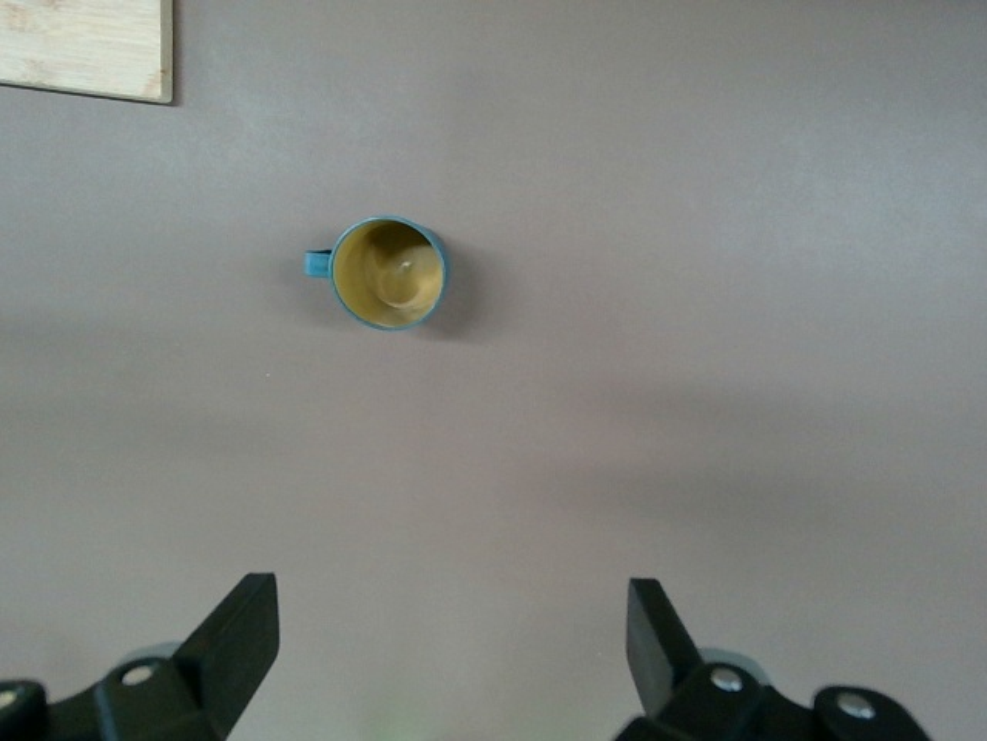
Question: How far must the arm move sideways so the gripper is aligned with the cup?
Answer: Left: 82 mm.

Question: How far does the arm still need to advance before the fingertips are even with the cup?
Answer: 372 mm.

Question: wrist cam: the cup above or below the jaws' center line, how far
Answer: Up: 108 mm.

